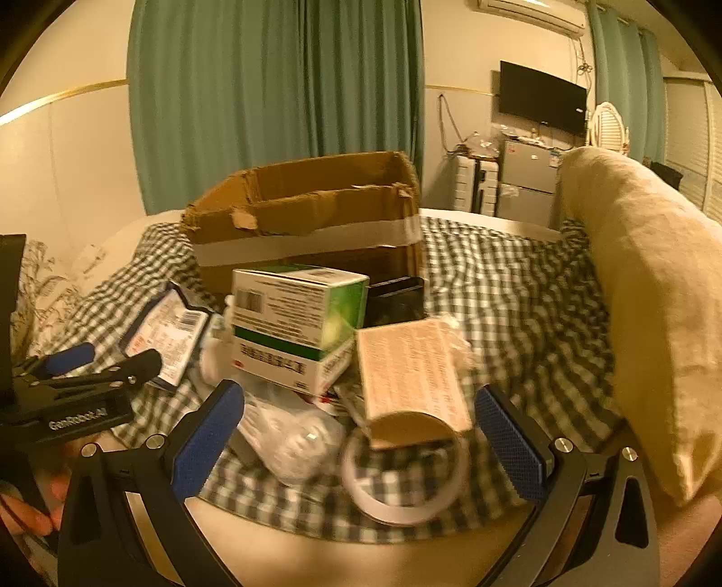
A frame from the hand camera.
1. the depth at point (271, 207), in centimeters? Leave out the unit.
24.2
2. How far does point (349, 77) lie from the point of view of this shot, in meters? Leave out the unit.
1.477
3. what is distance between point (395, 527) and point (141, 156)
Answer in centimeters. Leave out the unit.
118.6
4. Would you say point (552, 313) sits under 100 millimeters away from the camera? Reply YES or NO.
NO
